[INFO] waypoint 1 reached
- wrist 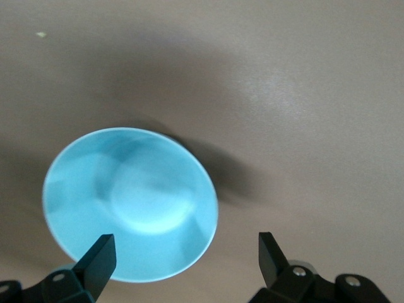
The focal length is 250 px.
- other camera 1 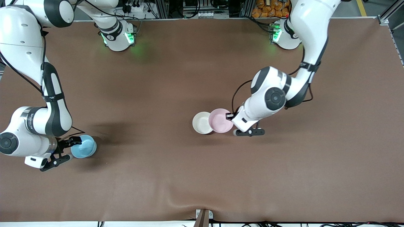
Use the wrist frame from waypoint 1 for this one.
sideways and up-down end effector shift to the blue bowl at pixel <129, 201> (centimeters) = left by 5, up by 1
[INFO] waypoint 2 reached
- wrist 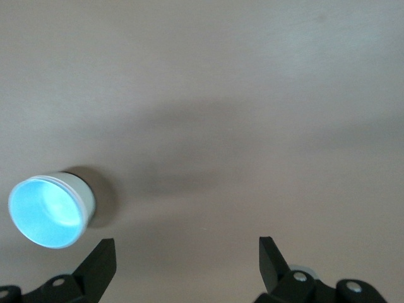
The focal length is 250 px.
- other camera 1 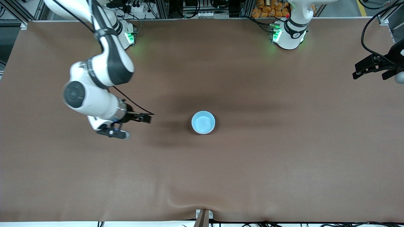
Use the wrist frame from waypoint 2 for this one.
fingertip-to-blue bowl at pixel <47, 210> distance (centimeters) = 34
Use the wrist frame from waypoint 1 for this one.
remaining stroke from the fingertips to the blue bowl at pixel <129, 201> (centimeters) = 5
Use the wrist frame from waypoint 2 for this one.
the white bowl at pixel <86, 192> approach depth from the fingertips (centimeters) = 23
